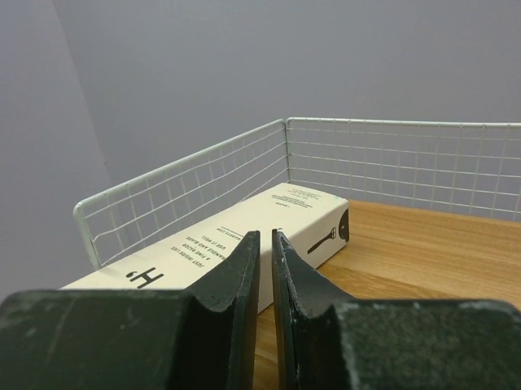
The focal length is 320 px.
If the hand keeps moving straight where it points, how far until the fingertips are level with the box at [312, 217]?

2.6 centimeters more.

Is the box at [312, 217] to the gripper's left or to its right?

Right, no doubt.

